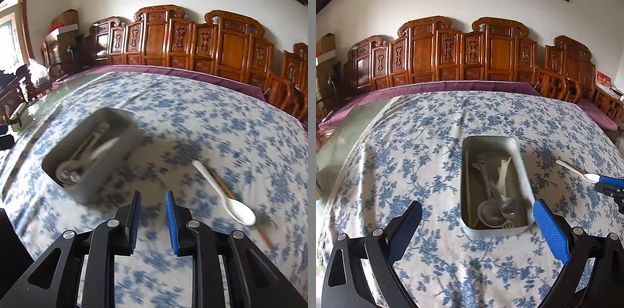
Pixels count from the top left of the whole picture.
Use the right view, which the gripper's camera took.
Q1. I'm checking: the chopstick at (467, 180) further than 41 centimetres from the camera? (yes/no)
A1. No.

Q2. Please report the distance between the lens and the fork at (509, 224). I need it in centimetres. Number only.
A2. 22.0

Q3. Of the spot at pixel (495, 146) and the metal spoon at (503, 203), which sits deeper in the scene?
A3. spot at pixel (495, 146)

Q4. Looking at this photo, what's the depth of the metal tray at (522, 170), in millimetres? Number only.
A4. 274

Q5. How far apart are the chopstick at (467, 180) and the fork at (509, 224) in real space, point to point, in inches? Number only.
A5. 4.9

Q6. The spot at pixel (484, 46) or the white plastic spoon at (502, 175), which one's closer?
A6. white plastic spoon at (502, 175)

